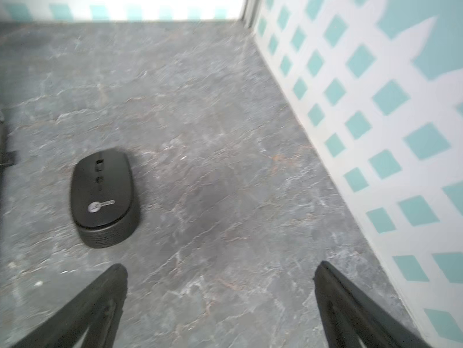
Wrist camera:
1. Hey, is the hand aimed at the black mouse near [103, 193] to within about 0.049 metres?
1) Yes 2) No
2)
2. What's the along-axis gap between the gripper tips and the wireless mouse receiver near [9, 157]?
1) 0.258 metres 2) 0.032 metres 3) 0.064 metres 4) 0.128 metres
4)
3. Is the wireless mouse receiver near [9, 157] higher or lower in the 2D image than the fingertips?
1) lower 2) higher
2)
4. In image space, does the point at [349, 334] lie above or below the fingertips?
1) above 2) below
2)
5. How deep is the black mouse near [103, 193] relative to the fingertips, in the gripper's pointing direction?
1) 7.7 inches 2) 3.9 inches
2)
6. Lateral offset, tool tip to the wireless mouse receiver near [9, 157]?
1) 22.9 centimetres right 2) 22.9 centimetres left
2)
